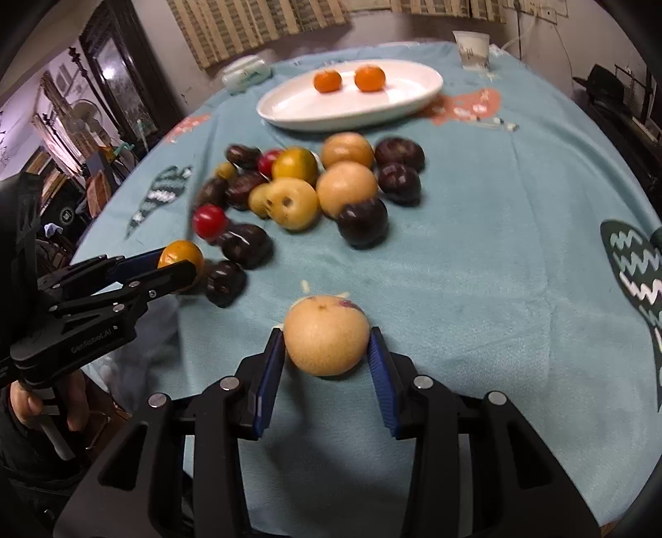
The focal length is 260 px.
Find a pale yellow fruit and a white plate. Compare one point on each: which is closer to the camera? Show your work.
Pale yellow fruit: at (325, 329), depth ≈ 10.3 cm
White plate: at (293, 105), depth ≈ 32.6 cm
Compare the depths: 10.3 < 32.6
Answer: pale yellow fruit
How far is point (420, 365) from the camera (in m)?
0.113
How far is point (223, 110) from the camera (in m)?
0.444
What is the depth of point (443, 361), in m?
0.110
